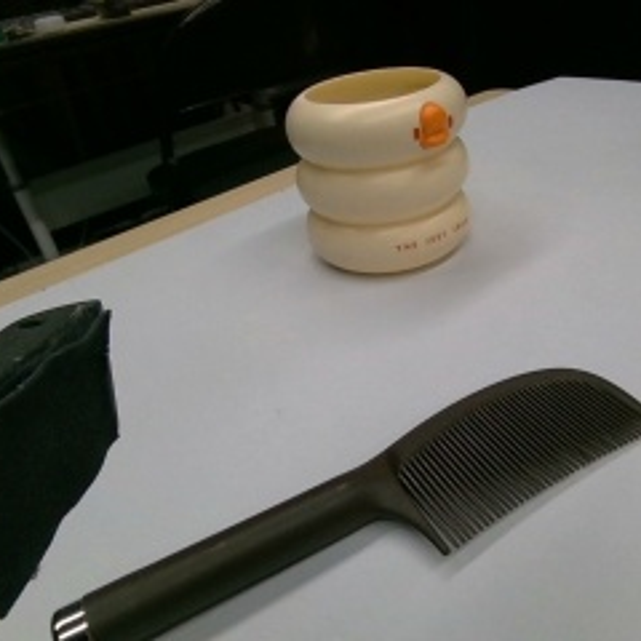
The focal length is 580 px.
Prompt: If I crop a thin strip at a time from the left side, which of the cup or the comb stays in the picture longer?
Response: the comb

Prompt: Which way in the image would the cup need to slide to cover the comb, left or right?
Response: right

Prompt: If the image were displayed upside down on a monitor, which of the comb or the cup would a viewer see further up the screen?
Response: the comb

